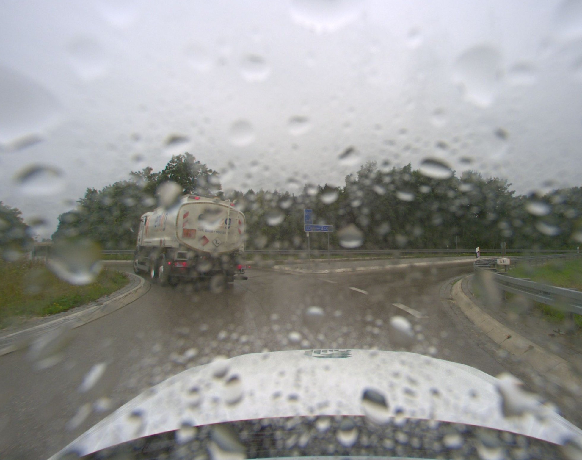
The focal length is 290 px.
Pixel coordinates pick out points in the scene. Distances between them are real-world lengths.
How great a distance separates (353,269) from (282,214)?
5.43 metres

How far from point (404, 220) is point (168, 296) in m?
35.1

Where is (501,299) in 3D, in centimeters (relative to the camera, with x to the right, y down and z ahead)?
(518, 167, 645)

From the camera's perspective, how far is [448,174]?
38270mm

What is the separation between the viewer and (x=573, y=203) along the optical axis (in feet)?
168

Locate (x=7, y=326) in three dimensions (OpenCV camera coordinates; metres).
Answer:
(-4.54, 1.55, 5.21)

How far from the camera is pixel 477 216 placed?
4179 cm

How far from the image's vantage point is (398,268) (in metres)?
16.9

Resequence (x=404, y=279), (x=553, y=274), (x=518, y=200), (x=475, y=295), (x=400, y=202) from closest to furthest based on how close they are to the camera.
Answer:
(x=475, y=295) < (x=404, y=279) < (x=553, y=274) < (x=400, y=202) < (x=518, y=200)

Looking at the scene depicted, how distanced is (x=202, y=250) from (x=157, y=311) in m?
2.14

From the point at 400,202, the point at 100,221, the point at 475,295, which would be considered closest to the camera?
the point at 475,295

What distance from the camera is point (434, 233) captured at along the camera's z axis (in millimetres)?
38878

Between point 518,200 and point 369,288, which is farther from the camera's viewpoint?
point 518,200

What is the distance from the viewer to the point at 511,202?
40.4m

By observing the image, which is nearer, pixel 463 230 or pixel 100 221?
pixel 463 230

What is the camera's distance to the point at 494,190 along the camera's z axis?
3878 centimetres

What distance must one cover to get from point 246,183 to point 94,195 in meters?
57.7

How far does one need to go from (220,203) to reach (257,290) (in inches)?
126

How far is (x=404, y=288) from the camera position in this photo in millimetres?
9385

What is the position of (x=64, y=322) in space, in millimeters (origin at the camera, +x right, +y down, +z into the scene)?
(-3856, 1583, 5443)

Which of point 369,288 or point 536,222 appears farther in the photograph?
point 536,222

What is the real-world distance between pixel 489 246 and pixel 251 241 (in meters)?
49.0

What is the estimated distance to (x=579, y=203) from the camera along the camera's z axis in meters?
49.9
